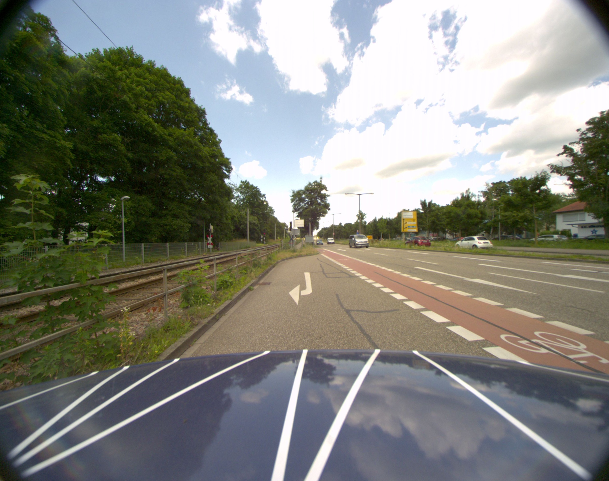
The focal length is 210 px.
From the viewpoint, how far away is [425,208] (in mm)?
43354

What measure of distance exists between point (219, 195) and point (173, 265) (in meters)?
14.0

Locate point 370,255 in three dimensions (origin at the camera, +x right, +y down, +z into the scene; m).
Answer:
(5.55, 1.09, 18.42)

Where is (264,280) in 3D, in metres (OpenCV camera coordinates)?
(-1.78, 1.59, 9.18)

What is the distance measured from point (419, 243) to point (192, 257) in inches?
1011

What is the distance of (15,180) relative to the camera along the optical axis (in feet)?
31.5

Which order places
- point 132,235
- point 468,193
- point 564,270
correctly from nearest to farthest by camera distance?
point 564,270, point 132,235, point 468,193

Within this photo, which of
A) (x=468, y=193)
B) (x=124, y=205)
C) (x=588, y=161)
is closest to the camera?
(x=124, y=205)

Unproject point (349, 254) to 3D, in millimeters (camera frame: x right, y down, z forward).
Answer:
(4256, 1113, 20680)

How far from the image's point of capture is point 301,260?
16639mm

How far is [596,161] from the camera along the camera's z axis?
23444 millimetres

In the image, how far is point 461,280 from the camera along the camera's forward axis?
7.45 metres

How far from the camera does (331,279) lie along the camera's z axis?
343 inches

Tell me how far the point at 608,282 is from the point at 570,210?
5807 cm

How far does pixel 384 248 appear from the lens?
91.0 feet

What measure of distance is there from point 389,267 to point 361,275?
112 inches

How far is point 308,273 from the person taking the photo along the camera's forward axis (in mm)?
10266

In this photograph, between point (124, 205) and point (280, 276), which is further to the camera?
point (124, 205)

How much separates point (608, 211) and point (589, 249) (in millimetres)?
8940

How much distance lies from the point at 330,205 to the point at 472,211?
2193 centimetres

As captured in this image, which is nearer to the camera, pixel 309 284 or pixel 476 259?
pixel 309 284

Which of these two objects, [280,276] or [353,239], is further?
[353,239]

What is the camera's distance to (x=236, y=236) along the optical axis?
55139mm
